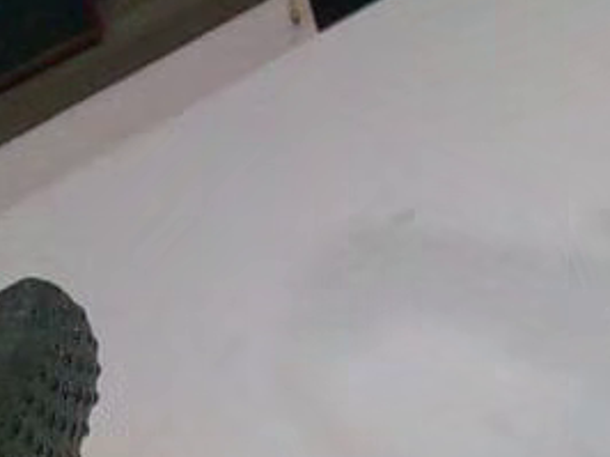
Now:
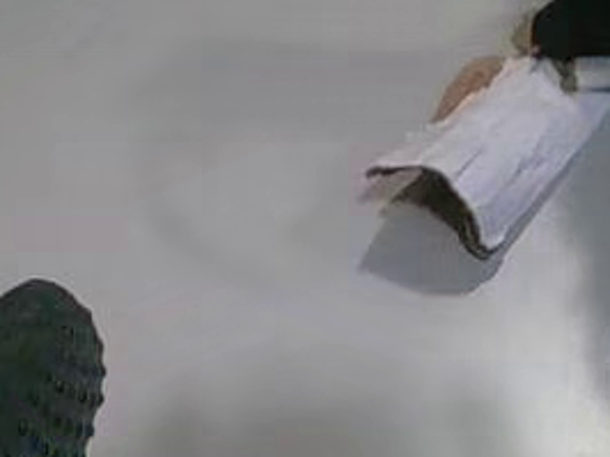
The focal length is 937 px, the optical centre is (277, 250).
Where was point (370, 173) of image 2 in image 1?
out of view
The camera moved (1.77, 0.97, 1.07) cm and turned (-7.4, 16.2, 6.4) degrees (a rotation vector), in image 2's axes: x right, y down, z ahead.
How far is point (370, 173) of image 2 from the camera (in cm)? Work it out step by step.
In image 1: out of view, so can't triangulate
Depth: about 30.2 cm
